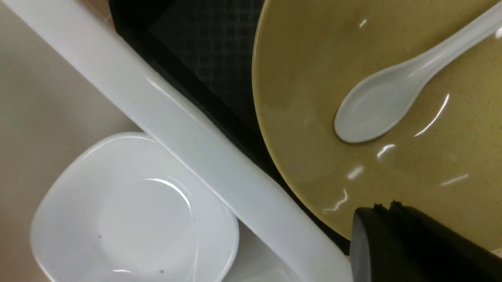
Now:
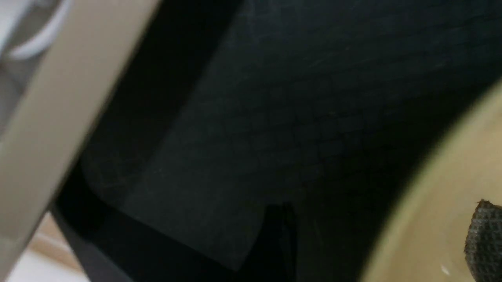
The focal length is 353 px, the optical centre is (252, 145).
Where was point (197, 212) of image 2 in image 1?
[198, 43]
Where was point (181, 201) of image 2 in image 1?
[190, 34]
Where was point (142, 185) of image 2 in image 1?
[170, 18]
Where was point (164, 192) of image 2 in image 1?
[181, 26]
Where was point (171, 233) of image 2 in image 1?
[179, 54]
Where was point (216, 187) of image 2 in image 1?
[213, 29]
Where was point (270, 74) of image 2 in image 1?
out of view
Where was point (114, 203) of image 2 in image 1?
[150, 26]
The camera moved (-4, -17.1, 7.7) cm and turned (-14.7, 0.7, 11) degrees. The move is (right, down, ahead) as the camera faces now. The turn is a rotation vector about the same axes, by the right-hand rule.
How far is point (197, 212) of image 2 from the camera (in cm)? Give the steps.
In image 1: (198, 43)
Lens distortion: small
Corrected for the turn = (198, 43) rotated by (14.7, -0.7, -11) degrees = (157, -50)
Disparity in y = -50 − 212 = -262 px
Pixels from centre = -50 − 145 = -195 px
Depth = (focal length × move down − pixels from centre × move ahead) ÷ disparity = (353 × (-17.1) − (-195) × 7.7) ÷ (-262) = (-6036.3 − (-1501.5)) ÷ (-262) = -4534.8 ÷ (-262) = 17.3 cm
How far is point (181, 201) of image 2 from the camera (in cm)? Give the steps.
In image 1: (190, 34)
Lens distortion: small
Corrected for the turn = (190, 34) rotated by (14.7, -0.7, -11) degrees = (146, -60)
Disparity in y = -60 − 201 = -261 px
Pixels from centre = -60 − 145 = -205 px
Depth = (focal length × move down − pixels from centre × move ahead) ÷ disparity = (353 × (-17.1) − (-205) × 7.7) ÷ (-261) = (-6036.3 − (-1578.5)) ÷ (-261) = -4457.8 ÷ (-261) = 17.1 cm
